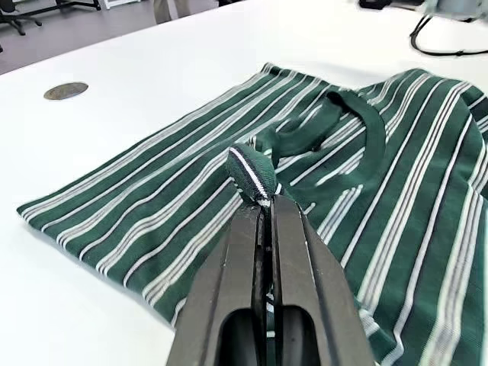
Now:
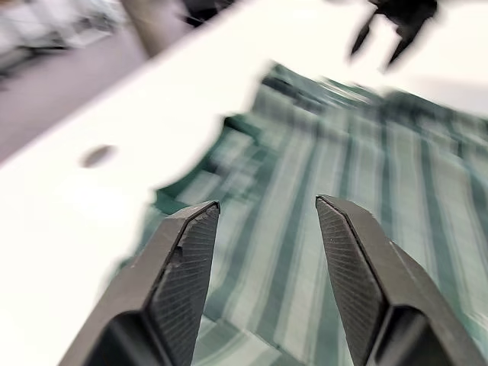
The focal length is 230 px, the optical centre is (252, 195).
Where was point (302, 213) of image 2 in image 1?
hidden
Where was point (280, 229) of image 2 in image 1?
hidden
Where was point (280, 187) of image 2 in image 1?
hidden
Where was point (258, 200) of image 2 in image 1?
hidden
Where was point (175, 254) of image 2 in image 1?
on the gripper
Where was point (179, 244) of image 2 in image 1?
on the gripper
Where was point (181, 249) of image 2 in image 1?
on the gripper
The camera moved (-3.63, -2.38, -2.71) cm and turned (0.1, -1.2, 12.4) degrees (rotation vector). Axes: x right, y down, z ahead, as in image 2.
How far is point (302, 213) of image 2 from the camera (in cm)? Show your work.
Match in image 1: hidden, so can't triangulate
Depth by eye: about 23.3 cm
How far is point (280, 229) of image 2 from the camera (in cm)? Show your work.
Match in image 1: hidden, so can't triangulate
Depth by eye: about 22.4 cm
